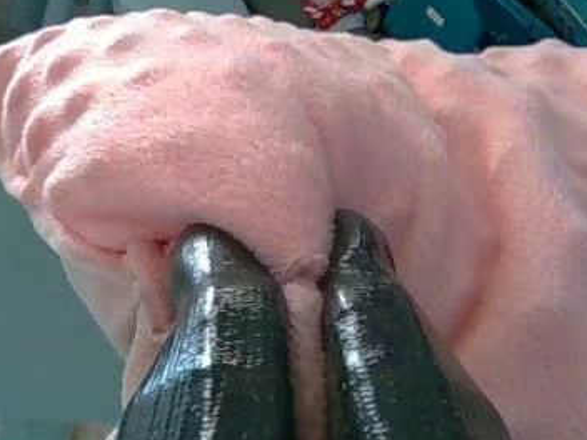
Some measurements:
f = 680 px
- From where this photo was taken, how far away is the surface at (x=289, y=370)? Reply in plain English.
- Close to 6.8 centimeters.
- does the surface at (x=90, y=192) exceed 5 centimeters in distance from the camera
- yep
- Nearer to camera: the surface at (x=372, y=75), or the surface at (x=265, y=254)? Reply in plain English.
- It's the surface at (x=265, y=254).
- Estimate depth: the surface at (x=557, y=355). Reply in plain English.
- The surface at (x=557, y=355) sits about 11.2 centimeters away.
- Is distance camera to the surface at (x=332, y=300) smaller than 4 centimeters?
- nope
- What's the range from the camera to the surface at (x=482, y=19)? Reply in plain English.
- Depth: 101.1 centimeters.
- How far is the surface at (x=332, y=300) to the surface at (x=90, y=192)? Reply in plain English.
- I'd say 5.1 centimeters.
